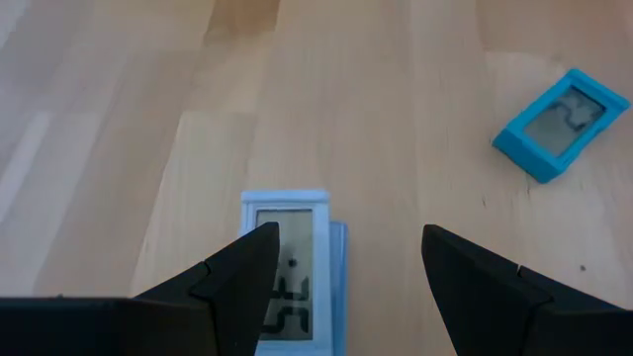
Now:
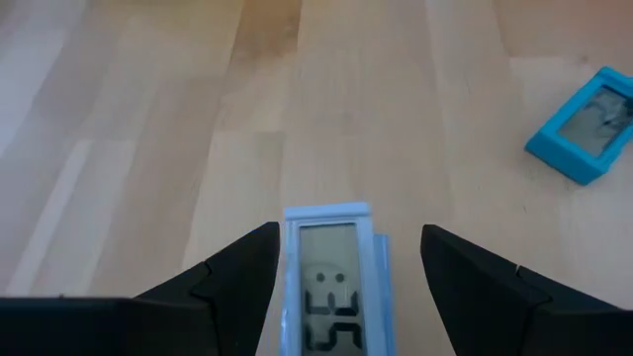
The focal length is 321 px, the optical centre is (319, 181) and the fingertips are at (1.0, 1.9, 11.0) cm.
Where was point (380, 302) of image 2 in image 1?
[330, 288]
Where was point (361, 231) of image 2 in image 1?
[317, 218]
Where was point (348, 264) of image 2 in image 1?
[302, 250]
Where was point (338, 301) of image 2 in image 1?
[288, 286]
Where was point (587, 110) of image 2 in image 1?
[553, 109]
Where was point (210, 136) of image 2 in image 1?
[179, 115]
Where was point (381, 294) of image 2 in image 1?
[332, 281]
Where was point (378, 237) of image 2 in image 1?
[335, 225]
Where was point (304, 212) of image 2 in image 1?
[262, 196]
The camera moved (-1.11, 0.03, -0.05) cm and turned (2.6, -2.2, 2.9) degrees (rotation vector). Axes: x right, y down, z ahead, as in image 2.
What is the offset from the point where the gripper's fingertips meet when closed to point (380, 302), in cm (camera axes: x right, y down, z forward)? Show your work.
Same point in image 1: (330, 288)
Lens distortion: small
With the camera's turn undone = (330, 288) rotated by (-2.6, 2.2, -2.9) degrees = (349, 304)
Disparity in x = 349 − 380 = -31 px
Pixels from centre = 349 − 319 = 30 px
Depth = (focal length × move right − pixels from centre × move ahead) ÷ disparity = (321 × (-1.11) − 30 × (-0.05)) ÷ (-31) = (-356.31 − (-1.5)) ÷ (-31) = -354.81 ÷ (-31) = 11.4 cm
Right of the camera = (x − centre x) × depth ÷ focal length = (380 − 319) × 11.4 ÷ 321 = 2.2 cm
Down from the camera = (y − centre y) × depth ÷ focal length = (302 − 181) × 11.4 ÷ 321 = 4.3 cm
From the fingertips = (right, down, depth) − fingertips = (2.2, 4.3, 11.4) − (1.0, 1.9, 11.0) = (1.2, 2.4, 0.4) cm
Between the fingers? no
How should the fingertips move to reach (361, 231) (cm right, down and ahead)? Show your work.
Same point in image 1: (317, 218)
Lens distortion: small
With the camera's turn undone = (317, 218) rotated by (-2.6, 2.2, -2.9) degrees = (332, 233)
Disparity in x = 332 − 361 = -29 px
Pixels from centre = 332 − 319 = 13 px
Depth = (focal length × move right − pixels from centre × move ahead) ÷ disparity = (321 × (-1.11) − 13 × (-0.05)) ÷ (-29) = (-356.31 − (-0.65)) ÷ (-29) = -355.66 ÷ (-29) = 12.3 cm
Right of the camera = (x − centre x) × depth ÷ focal length = (361 − 319) × 12.3 ÷ 321 = 1.6 cm
Down from the camera = (y − centre y) × depth ÷ focal length = (231 − 181) × 12.3 ÷ 321 = 1.9 cm
From the fingertips = (right, down, depth) − fingertips = (1.6, 1.9, 12.3) − (1.0, 1.9, 11.0) = (0.6, 0.0, 1.3) cm
Between the fingers? maybe
